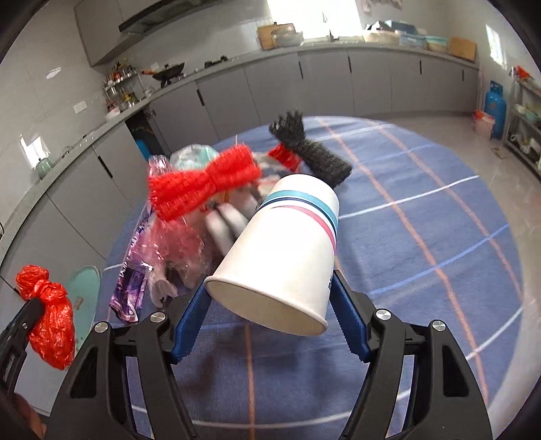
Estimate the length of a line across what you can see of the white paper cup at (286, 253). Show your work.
Actual size ~ 5.3 cm
Edge pixels: (247, 224), (329, 285)
Size in the image = sqrt((329 - 247)**2 + (285 - 224)**2) = 102 px
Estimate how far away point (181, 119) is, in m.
1.468
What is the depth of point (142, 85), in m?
1.555
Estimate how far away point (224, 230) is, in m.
0.152
